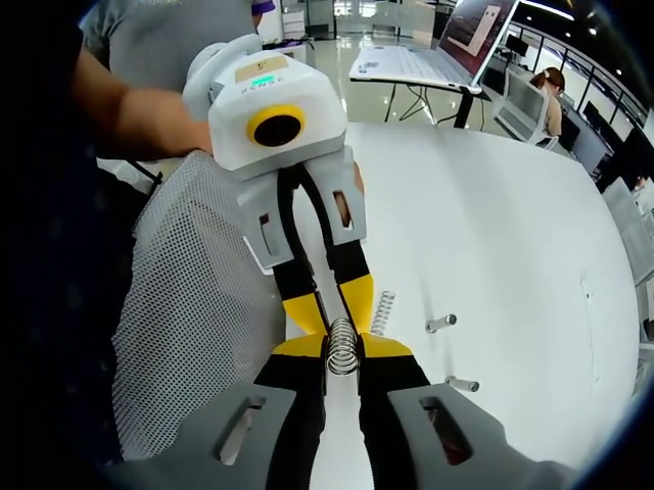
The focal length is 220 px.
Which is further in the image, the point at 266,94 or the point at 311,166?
the point at 311,166

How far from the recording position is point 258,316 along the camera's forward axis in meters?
0.24

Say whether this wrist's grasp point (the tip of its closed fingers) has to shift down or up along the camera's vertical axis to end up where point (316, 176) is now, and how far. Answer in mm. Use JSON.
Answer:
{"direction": "up", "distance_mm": 101}

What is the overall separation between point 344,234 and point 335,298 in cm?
14.7

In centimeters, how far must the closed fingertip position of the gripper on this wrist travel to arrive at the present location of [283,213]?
8.6

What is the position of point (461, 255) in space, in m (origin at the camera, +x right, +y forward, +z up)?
(0.179, 0.272, -0.021)

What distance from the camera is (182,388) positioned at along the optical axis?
12.3cm

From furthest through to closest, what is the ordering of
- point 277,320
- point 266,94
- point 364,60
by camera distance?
1. point 364,60
2. point 277,320
3. point 266,94

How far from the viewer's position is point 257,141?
8.4 cm

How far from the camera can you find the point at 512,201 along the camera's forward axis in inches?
12.68

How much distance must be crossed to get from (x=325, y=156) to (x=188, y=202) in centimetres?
13.9

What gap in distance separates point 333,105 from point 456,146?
1.467 feet

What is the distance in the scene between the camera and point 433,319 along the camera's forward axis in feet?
0.76

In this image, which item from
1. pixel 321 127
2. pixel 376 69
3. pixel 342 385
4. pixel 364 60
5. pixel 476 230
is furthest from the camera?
pixel 364 60

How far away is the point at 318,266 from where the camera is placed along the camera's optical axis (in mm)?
275

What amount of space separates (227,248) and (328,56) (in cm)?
314.5

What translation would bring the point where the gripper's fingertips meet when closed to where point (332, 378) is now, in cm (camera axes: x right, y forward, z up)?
(-0.8, 8.0, -9.1)

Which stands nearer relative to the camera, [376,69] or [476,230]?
[476,230]

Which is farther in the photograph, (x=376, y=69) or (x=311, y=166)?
(x=376, y=69)

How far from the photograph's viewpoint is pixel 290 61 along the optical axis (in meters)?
0.07

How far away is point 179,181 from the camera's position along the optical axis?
156mm

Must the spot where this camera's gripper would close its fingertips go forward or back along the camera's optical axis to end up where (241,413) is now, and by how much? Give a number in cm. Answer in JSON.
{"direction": "back", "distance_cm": 8.3}

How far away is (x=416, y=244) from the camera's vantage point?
0.933 ft

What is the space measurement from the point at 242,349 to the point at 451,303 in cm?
25.9

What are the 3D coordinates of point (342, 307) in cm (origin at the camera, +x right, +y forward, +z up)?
(0.8, 24.7, -7.9)

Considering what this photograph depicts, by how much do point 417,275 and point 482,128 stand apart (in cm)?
214.0

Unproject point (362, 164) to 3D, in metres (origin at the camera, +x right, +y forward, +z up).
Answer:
(0.047, 0.369, 0.136)
